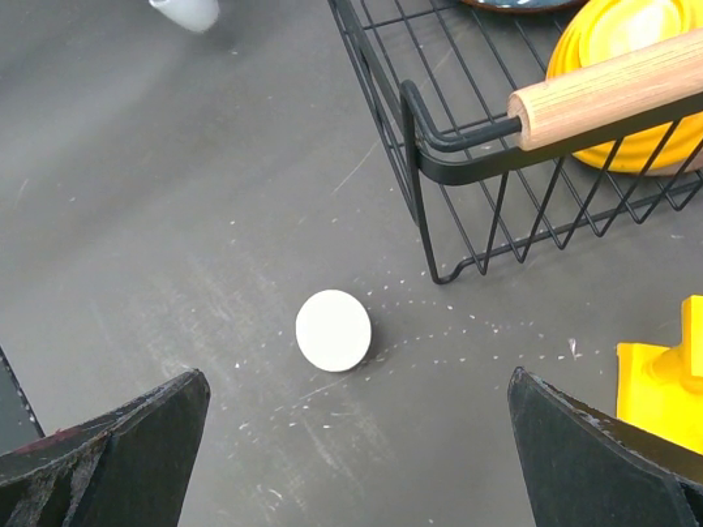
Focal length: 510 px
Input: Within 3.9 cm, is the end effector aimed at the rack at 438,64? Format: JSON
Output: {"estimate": false}
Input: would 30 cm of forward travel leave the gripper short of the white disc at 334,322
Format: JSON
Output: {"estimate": false}
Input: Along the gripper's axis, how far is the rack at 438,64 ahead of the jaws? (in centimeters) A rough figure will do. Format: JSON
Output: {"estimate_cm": 33}
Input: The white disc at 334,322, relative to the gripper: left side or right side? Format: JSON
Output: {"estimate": "left"}
